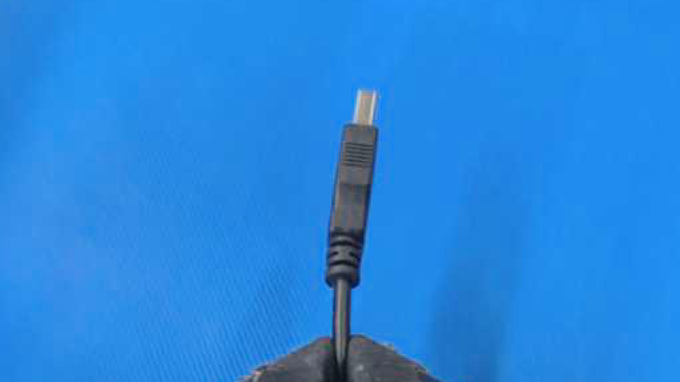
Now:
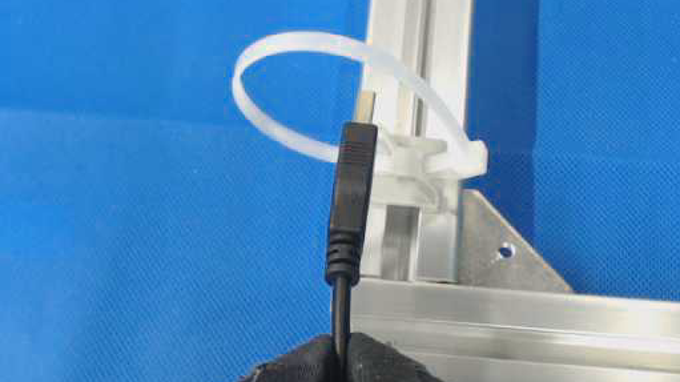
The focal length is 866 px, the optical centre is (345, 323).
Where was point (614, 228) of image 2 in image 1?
out of view
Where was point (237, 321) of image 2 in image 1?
out of view
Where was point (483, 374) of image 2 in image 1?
out of view
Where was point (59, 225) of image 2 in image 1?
out of view
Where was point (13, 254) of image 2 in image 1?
out of view
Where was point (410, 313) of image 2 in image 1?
out of view
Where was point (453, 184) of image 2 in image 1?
out of view
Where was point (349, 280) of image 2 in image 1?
moved
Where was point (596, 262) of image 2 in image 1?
out of view
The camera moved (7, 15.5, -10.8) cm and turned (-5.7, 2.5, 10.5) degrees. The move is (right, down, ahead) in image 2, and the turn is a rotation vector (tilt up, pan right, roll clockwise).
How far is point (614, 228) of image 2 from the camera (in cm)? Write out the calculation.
Same point in image 1: out of view, so can't triangulate
Estimated depth: about 25.0 cm
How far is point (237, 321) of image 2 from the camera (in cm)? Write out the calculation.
Same point in image 1: out of view, so can't triangulate
Estimated depth: about 24.5 cm
